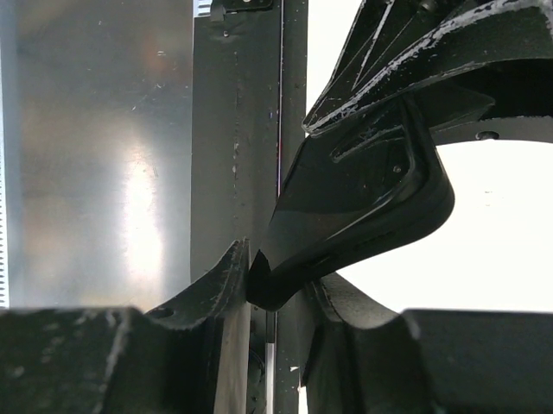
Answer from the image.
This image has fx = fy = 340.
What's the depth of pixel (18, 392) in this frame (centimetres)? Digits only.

2.9

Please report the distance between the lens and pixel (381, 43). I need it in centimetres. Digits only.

16.2

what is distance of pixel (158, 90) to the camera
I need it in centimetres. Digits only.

49.0

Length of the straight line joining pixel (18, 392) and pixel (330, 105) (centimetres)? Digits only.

18.2

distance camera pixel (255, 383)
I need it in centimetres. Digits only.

46.9

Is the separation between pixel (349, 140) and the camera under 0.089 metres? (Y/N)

N

